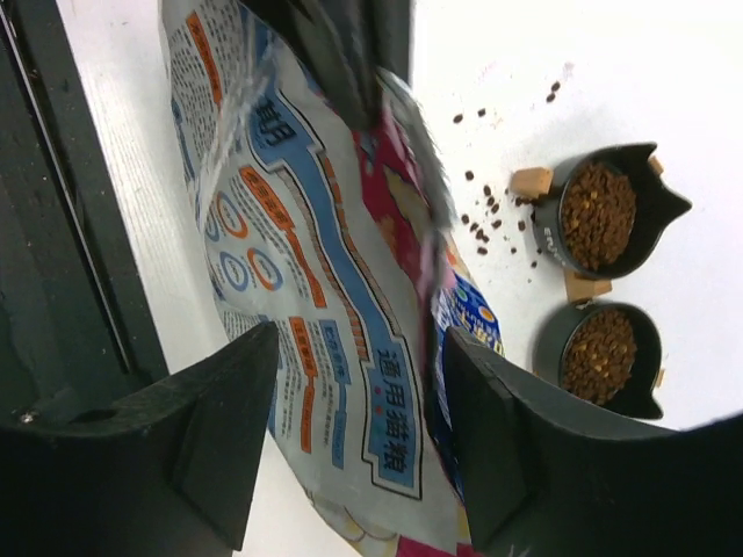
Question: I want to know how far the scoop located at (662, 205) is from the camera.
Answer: 441 millimeters

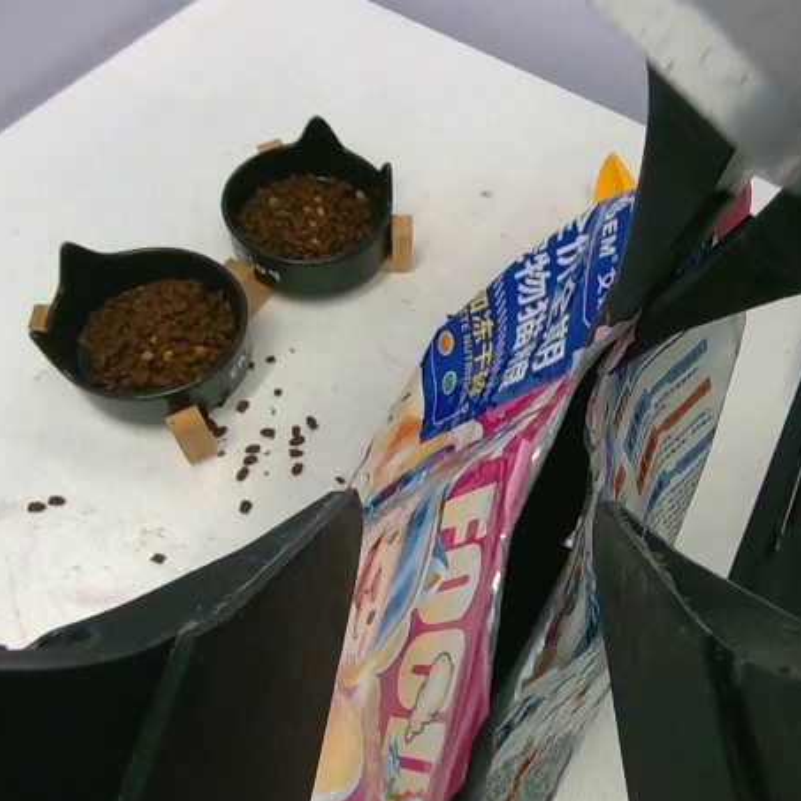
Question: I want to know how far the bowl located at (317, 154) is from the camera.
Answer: 559 millimeters

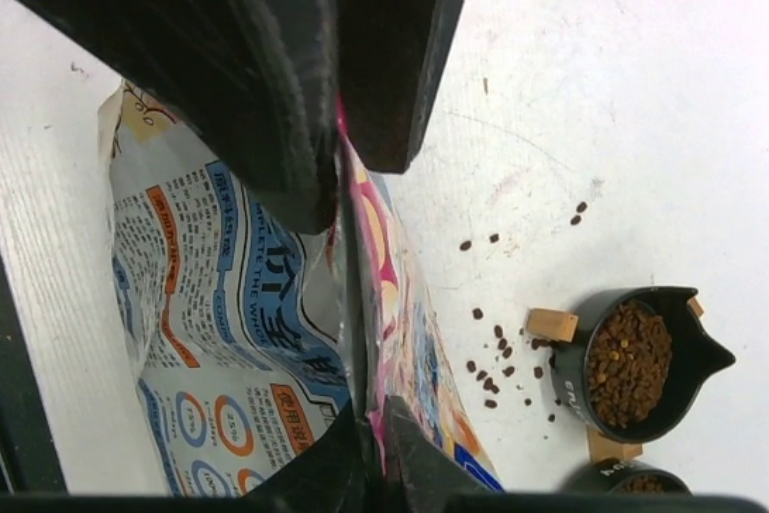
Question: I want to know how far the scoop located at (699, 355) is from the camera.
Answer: 456 millimeters

